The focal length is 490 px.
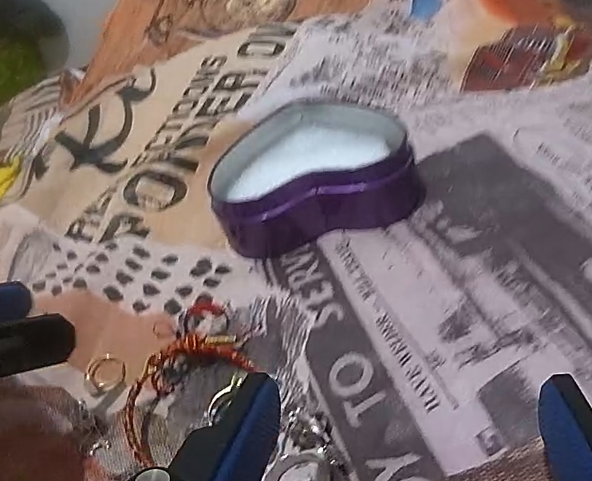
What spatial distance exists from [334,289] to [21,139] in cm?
104.4

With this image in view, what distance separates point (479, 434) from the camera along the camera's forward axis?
133mm

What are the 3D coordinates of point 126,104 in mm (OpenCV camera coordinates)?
(-146, -112, 388)

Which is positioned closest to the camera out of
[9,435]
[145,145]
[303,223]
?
[9,435]

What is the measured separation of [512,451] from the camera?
0.124 meters

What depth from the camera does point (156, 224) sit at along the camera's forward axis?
0.276 m

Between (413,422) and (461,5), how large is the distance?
55.2 cm

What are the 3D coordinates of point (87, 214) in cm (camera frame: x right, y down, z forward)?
(-13.6, -1.7, 29.8)

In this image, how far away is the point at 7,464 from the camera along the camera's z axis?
0.162 m

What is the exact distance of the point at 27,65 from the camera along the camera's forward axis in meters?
1.561

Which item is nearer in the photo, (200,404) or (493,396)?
(493,396)

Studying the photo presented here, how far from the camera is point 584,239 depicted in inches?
7.03

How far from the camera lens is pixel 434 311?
0.175 metres

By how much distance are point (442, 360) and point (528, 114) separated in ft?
0.592

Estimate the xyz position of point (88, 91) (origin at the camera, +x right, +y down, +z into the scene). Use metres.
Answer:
(-0.293, -0.202, 0.618)

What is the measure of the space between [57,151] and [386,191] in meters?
0.272

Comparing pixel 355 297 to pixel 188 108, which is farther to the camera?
pixel 188 108

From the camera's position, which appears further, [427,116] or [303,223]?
[427,116]

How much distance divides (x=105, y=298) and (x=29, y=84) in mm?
1742

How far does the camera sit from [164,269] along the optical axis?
0.250 m

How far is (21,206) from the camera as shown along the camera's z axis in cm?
29.1

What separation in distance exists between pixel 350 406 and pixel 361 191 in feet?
0.322

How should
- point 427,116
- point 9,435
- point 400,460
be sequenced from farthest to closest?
point 427,116
point 9,435
point 400,460
